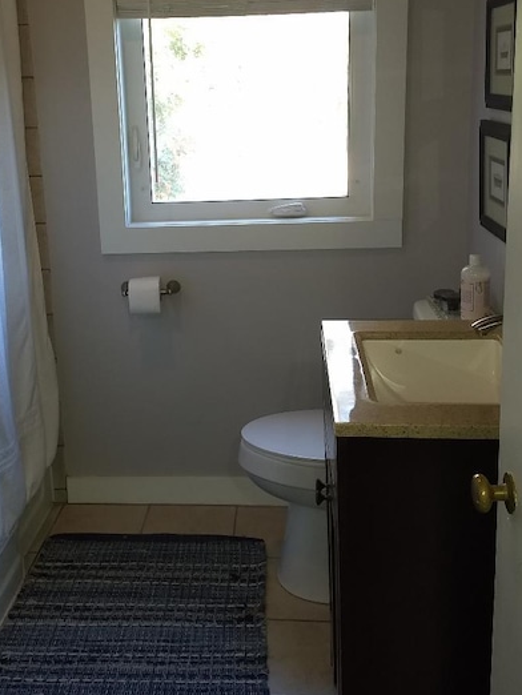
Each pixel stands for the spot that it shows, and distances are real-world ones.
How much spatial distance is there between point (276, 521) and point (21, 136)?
1.52 metres

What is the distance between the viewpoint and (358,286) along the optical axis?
2741 mm

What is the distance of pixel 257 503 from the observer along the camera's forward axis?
301cm

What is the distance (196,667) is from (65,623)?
0.42 metres

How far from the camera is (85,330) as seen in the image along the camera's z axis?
2829mm

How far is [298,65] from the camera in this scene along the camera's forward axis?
8.55 feet

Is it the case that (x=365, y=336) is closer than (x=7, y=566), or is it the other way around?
(x=365, y=336)

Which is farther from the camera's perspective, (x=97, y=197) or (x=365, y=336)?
(x=97, y=197)

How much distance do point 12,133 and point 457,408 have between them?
162 centimetres

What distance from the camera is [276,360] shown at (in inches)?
112

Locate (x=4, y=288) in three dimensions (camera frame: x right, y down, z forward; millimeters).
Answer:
(-749, -172, 2403)

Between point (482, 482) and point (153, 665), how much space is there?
1385 mm

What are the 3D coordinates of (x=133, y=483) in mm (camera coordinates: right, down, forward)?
(-451, 479, 2997)

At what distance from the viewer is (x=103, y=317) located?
281 cm

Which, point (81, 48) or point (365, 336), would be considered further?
point (81, 48)

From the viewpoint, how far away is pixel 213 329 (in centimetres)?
281

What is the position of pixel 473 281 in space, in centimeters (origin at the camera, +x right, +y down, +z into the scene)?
(54, -17, 218)

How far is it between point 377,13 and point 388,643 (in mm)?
1766

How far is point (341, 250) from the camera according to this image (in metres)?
2.71

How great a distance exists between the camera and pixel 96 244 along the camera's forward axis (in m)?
2.73

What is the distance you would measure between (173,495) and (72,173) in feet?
3.87
